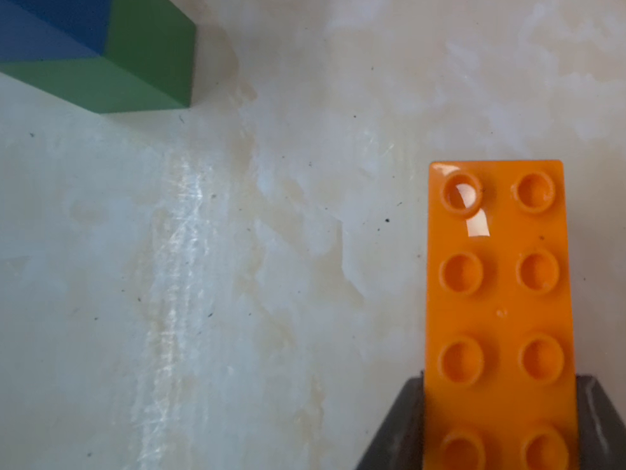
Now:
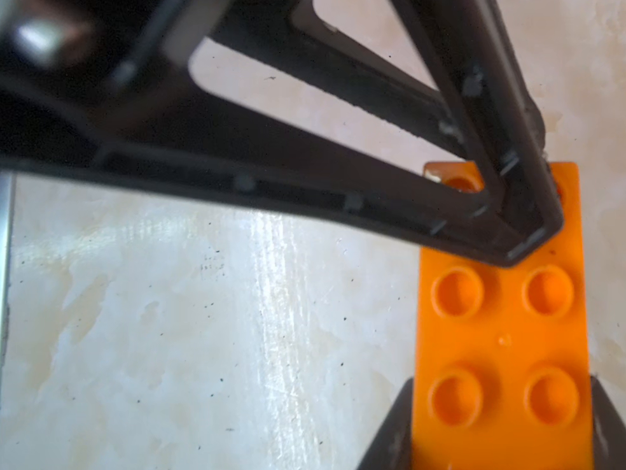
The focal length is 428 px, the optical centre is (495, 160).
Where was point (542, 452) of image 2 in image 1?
moved
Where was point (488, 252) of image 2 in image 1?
moved
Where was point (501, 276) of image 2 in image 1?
moved
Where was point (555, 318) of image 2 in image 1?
moved
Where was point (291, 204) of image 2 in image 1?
moved
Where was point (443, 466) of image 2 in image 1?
moved
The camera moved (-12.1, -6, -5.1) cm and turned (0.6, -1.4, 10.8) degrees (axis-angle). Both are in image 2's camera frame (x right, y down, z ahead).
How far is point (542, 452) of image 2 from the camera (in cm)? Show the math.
In image 1: it moved, so can't triangulate
Depth ≈ 7.3 cm
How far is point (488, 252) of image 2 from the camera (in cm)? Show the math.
In image 1: it moved, so can't triangulate
Depth ≈ 7.6 cm
